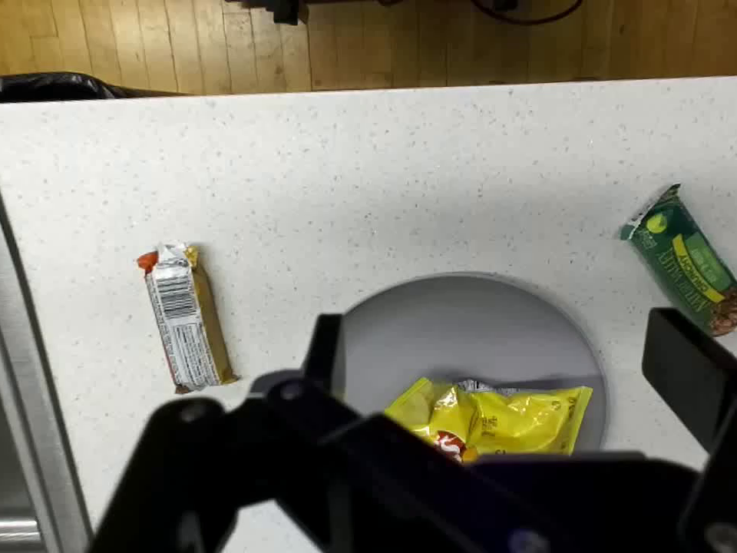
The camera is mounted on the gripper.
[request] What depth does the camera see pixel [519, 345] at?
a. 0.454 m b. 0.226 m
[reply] a
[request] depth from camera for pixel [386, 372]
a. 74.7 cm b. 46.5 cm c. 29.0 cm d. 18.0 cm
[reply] b
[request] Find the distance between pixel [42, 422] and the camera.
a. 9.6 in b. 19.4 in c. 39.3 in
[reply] b
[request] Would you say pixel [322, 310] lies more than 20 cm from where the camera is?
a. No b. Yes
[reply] b
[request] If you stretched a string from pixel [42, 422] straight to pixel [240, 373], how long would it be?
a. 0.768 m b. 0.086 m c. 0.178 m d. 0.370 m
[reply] c
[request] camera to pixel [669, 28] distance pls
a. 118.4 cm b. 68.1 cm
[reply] a
